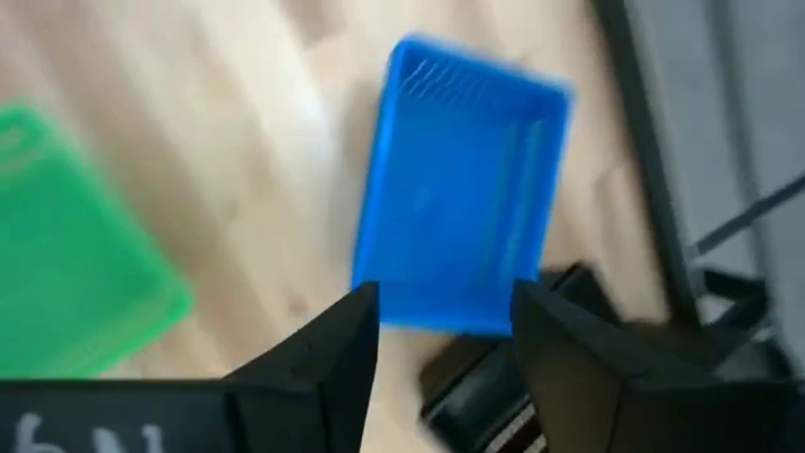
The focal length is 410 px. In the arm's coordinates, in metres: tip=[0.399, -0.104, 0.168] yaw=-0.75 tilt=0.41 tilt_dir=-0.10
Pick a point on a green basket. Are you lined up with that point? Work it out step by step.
Green basket: pixel (93, 293)
Spot straight below the gripper: (335, 227)
Offset right in the picture ≈ -0.141 m
Offset up in the picture ≈ -0.034 m
Picture right, in the arm's axes = (cos(yaw), sin(yaw)) = (cos(-0.75), sin(-0.75)) = (0.732, -0.682)
Picture up, in the arm's axes = (-sin(yaw), cos(yaw)) = (0.682, 0.732)
Move = offset right × picture right + offset up × picture up = -0.141 × (0.732, -0.682) + (-0.034) × (0.682, 0.732) = (-0.126, 0.071) m
New position = tip + move = (0.399, -0.104) + (-0.126, 0.071) = (0.273, -0.033) m
Distance to move = √((-0.126)² + 0.071²) = 0.145 m
Lined up (within 0.02 m)? 0.145 ≥ 0.02, so no
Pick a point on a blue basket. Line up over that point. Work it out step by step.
Blue basket: pixel (471, 131)
Spot straight below the gripper: (335, 227)
Offset right in the picture ≈ 0.094 m
Offset up in the picture ≈ 0.066 m
Picture right, in the arm's axes = (cos(yaw), sin(yaw)) = (cos(-0.75), sin(-0.75)) = (0.732, -0.682)
Picture up, in the arm's axes = (-sin(yaw), cos(yaw)) = (0.682, 0.732)
Move = offset right × picture right + offset up × picture up = 0.094 × (0.732, -0.682) + 0.066 × (0.682, 0.732) = (0.114, -0.016) m
New position = tip + move = (0.399, -0.104) + (0.114, -0.016) = (0.513, -0.120) m
Distance to move = √(0.114² + (-0.016)²) = 0.115 m
Lined up before the move (within 0.02 m)? 0.115 ≥ 0.02, so no
